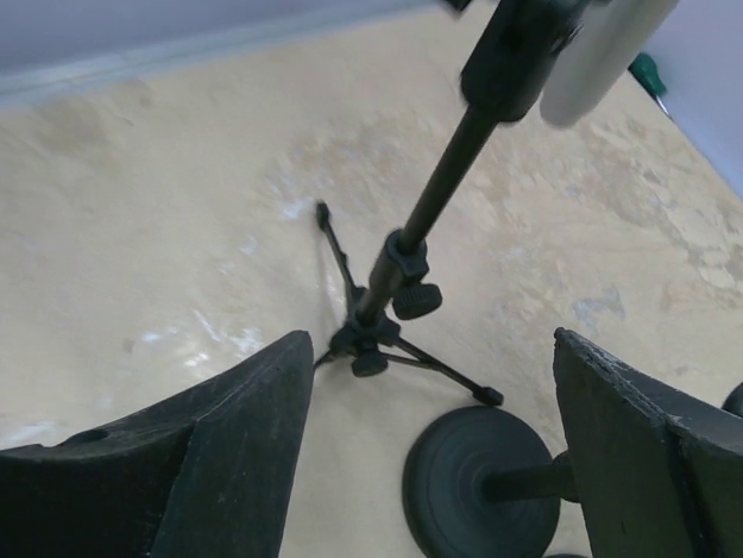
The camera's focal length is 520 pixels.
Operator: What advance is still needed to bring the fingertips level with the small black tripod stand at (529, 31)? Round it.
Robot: 4 cm
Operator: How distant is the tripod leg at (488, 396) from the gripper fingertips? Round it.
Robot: 23 cm
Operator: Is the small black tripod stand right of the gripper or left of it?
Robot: Right
